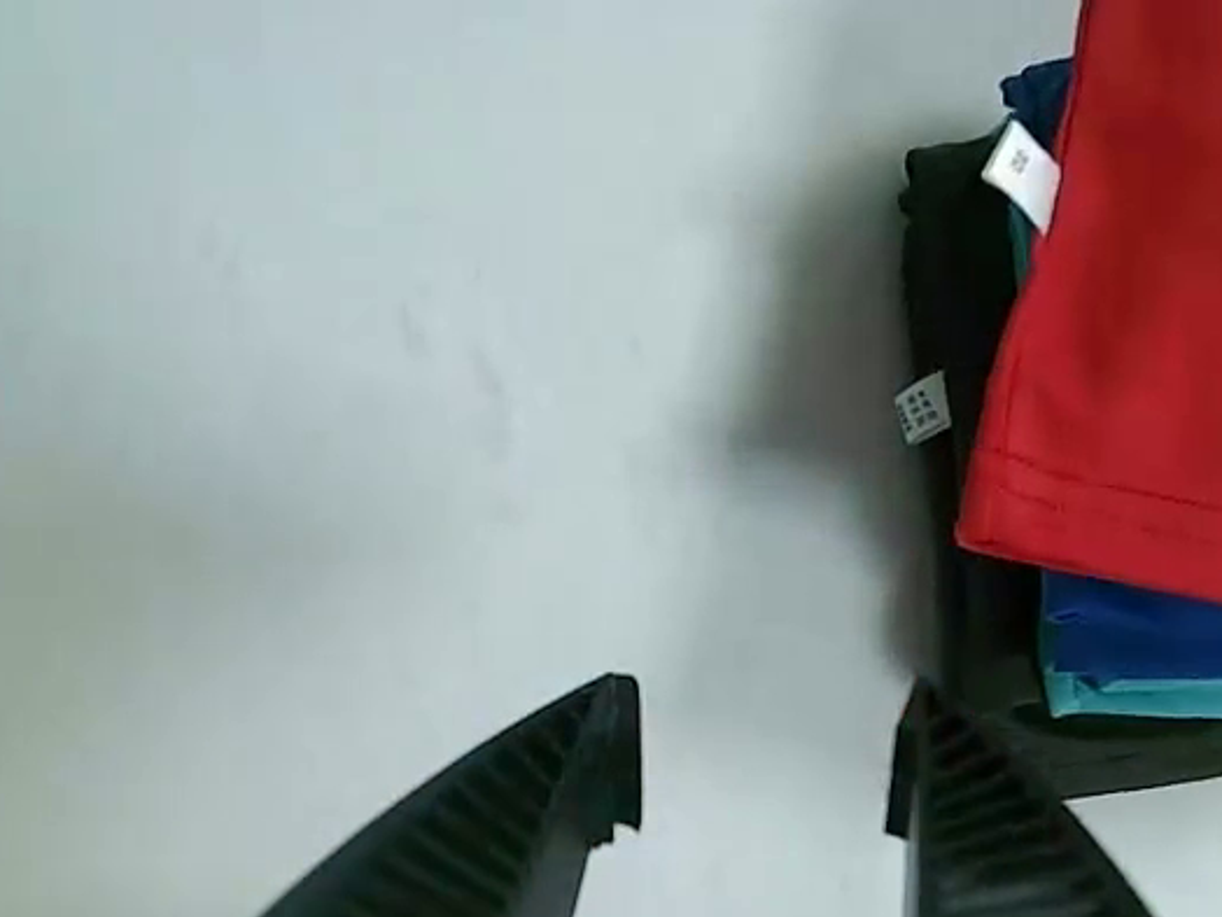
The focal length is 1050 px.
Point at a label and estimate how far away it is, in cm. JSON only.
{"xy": [1020, 169], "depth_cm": 21.0}
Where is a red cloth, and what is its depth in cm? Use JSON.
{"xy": [1202, 425], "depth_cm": 20.3}
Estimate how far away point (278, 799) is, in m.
0.245
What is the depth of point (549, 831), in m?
0.104
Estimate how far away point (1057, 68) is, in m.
0.255
